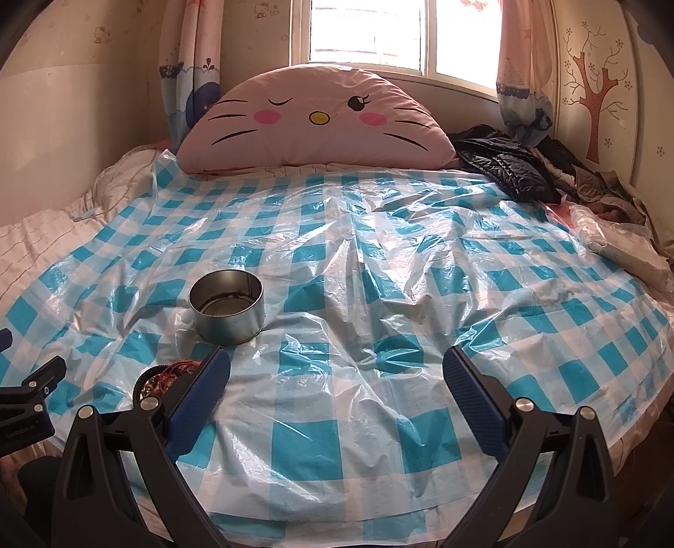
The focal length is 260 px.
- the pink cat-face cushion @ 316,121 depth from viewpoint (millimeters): 832
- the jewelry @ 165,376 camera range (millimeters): 208
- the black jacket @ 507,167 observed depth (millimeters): 748
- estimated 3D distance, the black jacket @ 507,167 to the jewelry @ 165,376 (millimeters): 1074
